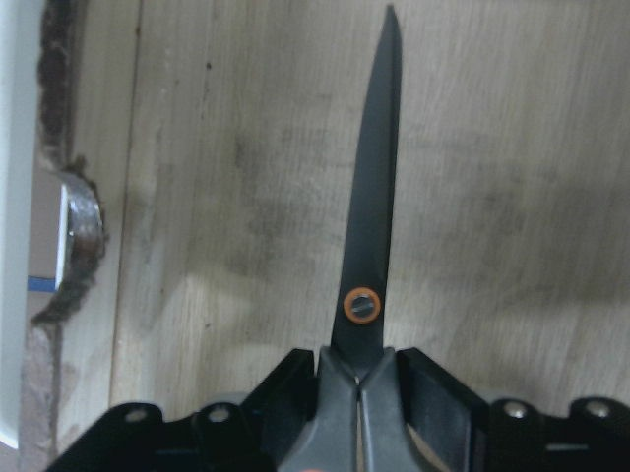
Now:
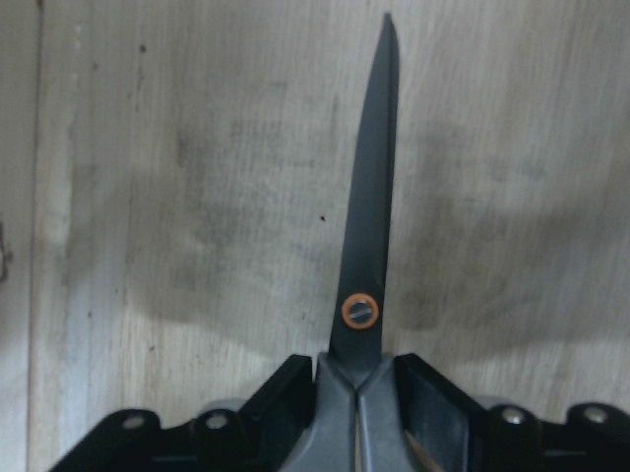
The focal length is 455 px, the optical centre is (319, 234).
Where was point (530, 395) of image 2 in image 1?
[542, 376]
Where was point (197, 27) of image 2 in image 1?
[255, 47]
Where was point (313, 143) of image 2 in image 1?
[353, 147]
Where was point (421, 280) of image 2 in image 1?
[446, 269]
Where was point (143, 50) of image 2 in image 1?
[209, 67]
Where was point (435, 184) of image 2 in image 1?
[460, 184]
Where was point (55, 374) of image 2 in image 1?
[135, 339]
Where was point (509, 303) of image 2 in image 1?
[525, 291]
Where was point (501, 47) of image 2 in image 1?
[520, 65]
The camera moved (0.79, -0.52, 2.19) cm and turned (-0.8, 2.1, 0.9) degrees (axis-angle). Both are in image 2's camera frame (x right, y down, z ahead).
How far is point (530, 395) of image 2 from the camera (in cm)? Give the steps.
Same point in image 1: (542, 376)
Lens distortion: small
With the camera's turn undone = (542, 376) rotated by (0.8, -2.1, -0.9) degrees = (523, 363)
Parallax in y = 363 - 395 = -32 px
Pixels from centre = 363 - 234 = 129 px
Depth = (focal length × move down - pixels from centre × move ahead) / parallax = (455 × (-0.52) - 129 × 2.19) / (-32) = (-236.6 - 282.51) / (-32) = -519.11 / (-32) = 16.2 cm
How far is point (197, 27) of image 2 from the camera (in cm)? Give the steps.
Same point in image 1: (255, 47)
Lens distortion: small
With the camera's turn undone = (255, 47) rotated by (0.8, -2.1, -0.9) degrees = (234, 40)
Parallax in x = 234 - 197 = 37 px
Pixels from centre = 234 - 319 = -85 px
Depth = (focal length × move right - pixels from centre × move ahead) / parallax = (455 × 0.79 - (-85) × 2.19) / 37 = (359.45 - (-186.15)) / 37 = 545.6 / 37 = 14.7 cm
